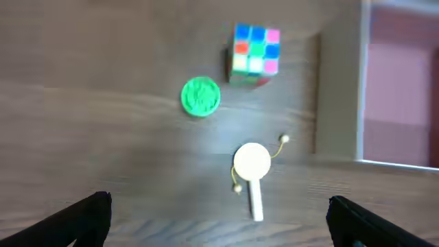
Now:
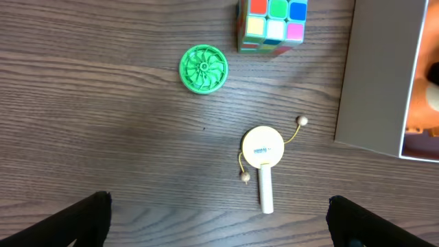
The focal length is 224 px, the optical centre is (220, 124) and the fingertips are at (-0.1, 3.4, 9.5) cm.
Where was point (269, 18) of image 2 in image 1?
[250, 56]
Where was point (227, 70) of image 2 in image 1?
[219, 97]
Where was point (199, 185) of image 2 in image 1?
[197, 197]
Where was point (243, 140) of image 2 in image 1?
[234, 156]
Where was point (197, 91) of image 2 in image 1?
[195, 114]
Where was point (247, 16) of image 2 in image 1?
[233, 55]
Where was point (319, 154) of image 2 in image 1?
[301, 167]
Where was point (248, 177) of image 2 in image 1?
[240, 188]
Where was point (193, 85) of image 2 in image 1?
[192, 109]
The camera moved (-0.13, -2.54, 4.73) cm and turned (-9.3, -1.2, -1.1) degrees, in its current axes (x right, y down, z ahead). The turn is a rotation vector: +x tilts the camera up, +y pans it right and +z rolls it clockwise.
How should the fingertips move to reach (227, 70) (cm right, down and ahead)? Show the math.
Match in image 1: (219, 97)
Lens distortion: small
With the camera's turn undone = (219, 97) rotated by (9.3, 1.2, 1.1) degrees = (225, 59)
Parallax in y = 59 - 70 = -11 px
Pixels from centre = 59 - 124 = -65 px
Depth = (focal length * move down - pixels from centre * move ahead) / parallax = (224 * (-2.54) - (-65) * 4.73) / (-11) = (-568.96 - (-307.45)) / (-11) = -261.51 / (-11) = 23.8 cm
Right of the camera = (x - centre x) * depth / focal length = (227 - 220) * 23.8 / 224 = 0.7 cm
Down from the camera = (y - centre y) * depth / focal length = (70 - 124) * 23.8 / 224 = -5.7 cm
Offset = (right, down, depth) - fingertips = (0.7, -5.7, 23.8) - (-0.1, 3.4, 9.5) = (0.8, -9.1, 14.3) cm
If I closed now, would that point be between the fingertips? no
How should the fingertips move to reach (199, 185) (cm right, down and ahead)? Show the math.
Match in image 1: (197, 197)
Lens distortion: small
With the camera's turn undone = (197, 197) rotated by (9.3, 1.2, 1.1) degrees = (202, 158)
Parallax in y = 158 - 185 = -27 px
Pixels from centre = 158 - 124 = 34 px
Depth = (focal length * move down - pixels from centre * move ahead) / parallax = (224 * (-2.54) - 34 * 4.73) / (-27) = (-568.96 - 160.82) / (-27) = -729.78 / (-27) = 27.0 cm
Right of the camera = (x - centre x) * depth / focal length = (199 - 220) * 27.0 / 224 = -2.5 cm
Down from the camera = (y - centre y) * depth / focal length = (185 - 124) * 27.0 / 224 = 7.4 cm
Offset = (right, down, depth) - fingertips = (-2.5, 7.4, 27.0) - (-0.1, 3.4, 9.5) = (-2.4, 4.0, 17.5) cm
If I closed now, would that point be between the fingertips? no
